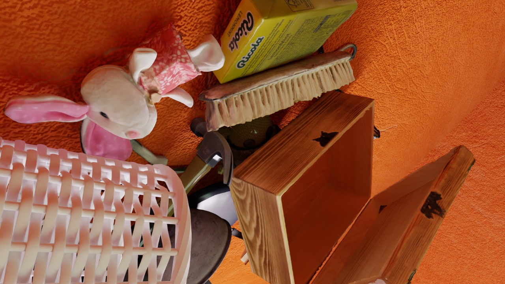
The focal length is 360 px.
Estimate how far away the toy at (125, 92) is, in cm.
37.3
